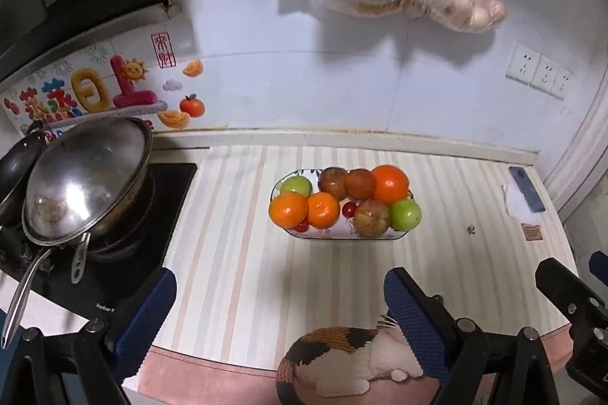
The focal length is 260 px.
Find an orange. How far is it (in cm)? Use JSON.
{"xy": [289, 207], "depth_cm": 42.0}
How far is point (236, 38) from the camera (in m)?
0.426
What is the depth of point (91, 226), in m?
0.319
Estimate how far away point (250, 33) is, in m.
0.417
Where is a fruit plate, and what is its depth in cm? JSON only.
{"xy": [342, 230], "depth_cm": 45.7}
